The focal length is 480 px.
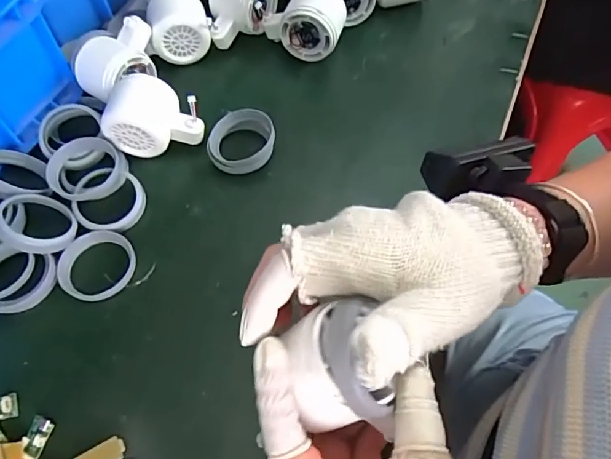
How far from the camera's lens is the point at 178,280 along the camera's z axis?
0.38m

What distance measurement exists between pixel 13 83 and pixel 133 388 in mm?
285

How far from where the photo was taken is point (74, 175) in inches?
17.34

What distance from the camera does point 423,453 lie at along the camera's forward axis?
21.2 cm

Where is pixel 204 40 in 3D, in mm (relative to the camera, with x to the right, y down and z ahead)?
(-102, -192, 487)

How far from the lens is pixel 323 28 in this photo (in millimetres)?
463

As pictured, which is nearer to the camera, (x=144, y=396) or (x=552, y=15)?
(x=144, y=396)

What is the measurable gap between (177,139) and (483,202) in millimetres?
287

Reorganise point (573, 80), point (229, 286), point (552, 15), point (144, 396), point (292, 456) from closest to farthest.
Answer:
point (292, 456)
point (144, 396)
point (229, 286)
point (552, 15)
point (573, 80)

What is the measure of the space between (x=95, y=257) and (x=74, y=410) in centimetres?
12.2

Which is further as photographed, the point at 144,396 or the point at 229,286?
the point at 229,286

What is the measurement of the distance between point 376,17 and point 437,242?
0.38 metres

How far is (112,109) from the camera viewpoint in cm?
40.4

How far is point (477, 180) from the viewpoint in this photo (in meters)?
0.29

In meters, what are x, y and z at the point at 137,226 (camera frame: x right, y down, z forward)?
(-0.144, -0.002, 0.410)

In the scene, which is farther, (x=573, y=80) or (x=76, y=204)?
(x=573, y=80)

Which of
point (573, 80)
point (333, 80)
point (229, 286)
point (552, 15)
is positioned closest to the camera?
point (229, 286)

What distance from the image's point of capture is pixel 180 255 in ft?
1.29

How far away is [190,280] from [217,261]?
1.03 inches

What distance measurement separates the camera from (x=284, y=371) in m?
0.23

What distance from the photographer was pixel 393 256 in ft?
0.74

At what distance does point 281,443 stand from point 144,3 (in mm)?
520

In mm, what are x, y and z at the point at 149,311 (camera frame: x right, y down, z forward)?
(-121, 63, 370)
